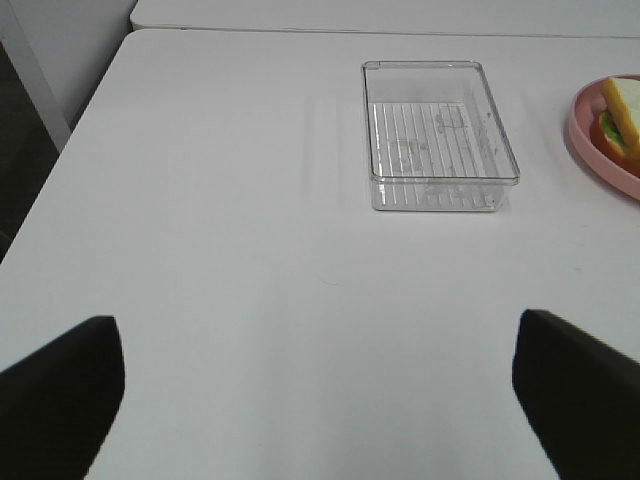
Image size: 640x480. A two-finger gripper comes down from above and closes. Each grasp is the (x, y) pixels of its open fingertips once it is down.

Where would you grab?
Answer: [[465, 130], [509, 134]]

